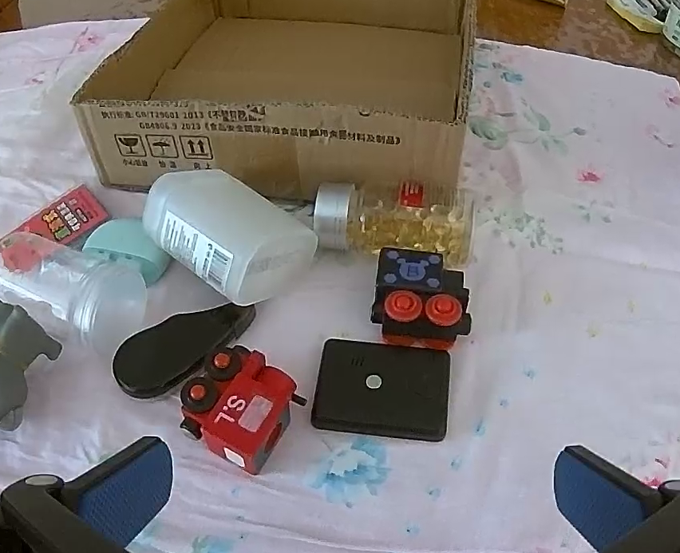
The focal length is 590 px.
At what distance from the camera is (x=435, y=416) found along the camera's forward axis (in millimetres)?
286

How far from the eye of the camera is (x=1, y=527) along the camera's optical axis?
76 mm

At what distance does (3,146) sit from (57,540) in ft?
1.54

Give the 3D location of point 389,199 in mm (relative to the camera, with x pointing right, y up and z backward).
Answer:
(28, 44, -338)

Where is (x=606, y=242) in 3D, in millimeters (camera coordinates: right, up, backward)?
(176, 24, -365)

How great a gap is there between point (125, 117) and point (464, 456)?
0.924 ft

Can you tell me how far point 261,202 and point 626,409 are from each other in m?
0.23

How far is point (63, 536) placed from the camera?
0.227 feet

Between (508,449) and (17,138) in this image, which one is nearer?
(508,449)

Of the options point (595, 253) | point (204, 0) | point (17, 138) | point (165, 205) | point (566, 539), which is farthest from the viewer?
point (204, 0)

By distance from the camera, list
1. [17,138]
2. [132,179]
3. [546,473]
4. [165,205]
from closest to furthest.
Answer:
[546,473] → [165,205] → [132,179] → [17,138]

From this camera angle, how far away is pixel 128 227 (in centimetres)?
35.3

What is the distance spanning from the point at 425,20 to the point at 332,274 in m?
0.29

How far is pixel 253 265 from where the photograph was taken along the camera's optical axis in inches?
11.71

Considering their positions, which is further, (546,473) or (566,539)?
(546,473)

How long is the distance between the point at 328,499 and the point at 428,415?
0.07m

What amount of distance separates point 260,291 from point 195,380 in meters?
0.06

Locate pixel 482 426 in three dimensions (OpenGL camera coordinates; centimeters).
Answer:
(7.2, -7.6, -29.0)

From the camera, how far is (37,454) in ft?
0.92

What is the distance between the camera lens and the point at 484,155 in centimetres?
41.9

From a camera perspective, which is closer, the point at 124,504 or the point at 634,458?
the point at 124,504

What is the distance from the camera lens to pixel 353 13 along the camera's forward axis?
0.52 metres

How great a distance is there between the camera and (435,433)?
282 mm
